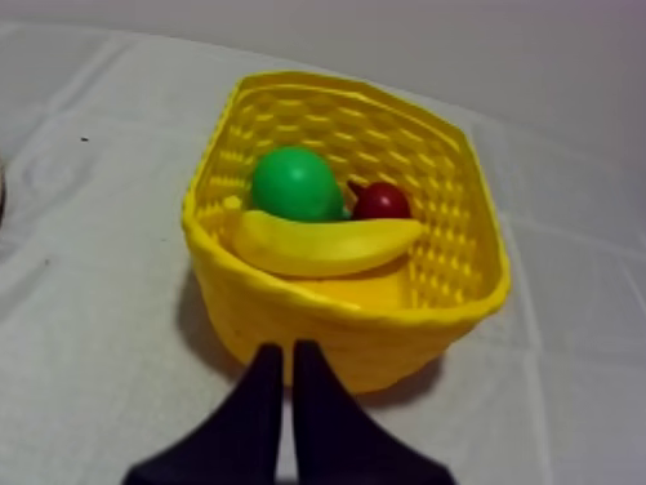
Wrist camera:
From the camera, how far is the spot at pixel (362,53)? A rough figure will do. 624 mm
From the camera, how far is the spot at pixel (201,47)? A rough figure will do. 595 mm
From the camera, how far is the spot at pixel (437,47)? A rough figure will do. 611 mm
From the camera, how far is the spot at pixel (524,417)? A rough figure will do. 323 mm
From the camera, how far is the spot at pixel (401,329)? A rough figure will do. 226 mm
From the camera, how far is the spot at pixel (333,228)? A rough figure will do. 361 mm
How far away from the viewer does the spot at pixel (8,210) sit? A rough figure will do. 335 mm
